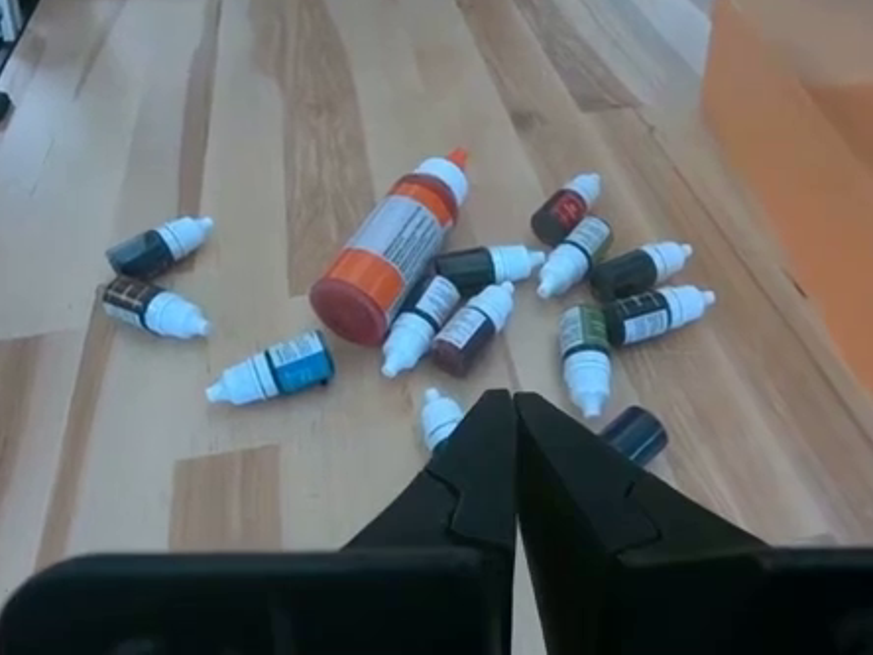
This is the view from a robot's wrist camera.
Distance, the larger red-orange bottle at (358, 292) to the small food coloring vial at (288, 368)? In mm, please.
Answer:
40 millimeters
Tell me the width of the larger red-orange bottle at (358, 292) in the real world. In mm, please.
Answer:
32 millimeters
